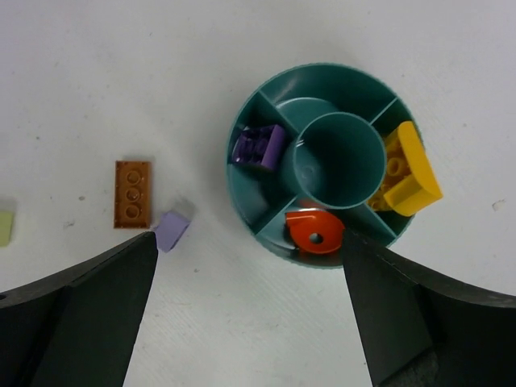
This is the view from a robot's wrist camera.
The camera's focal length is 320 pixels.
- To place the yellow lego located at (409, 189) at the horizontal centre of the image, should we move it left or right?
- Left.
- Name the horizontal direction in the image that the central cup should be moved to align with the gripper.
- Left.
- After the gripper moves 13 centimeters in its pointing direction, are the fingertips short of the point level with the yellow lego located at (409, 189)? True or false?
- False.
